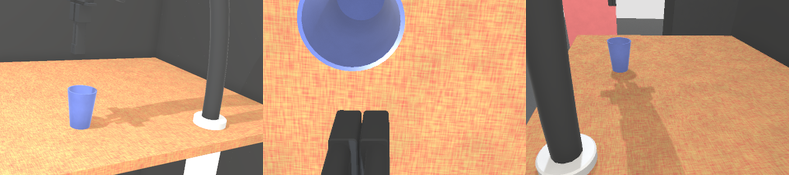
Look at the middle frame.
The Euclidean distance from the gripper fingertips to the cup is 7.2 inches.
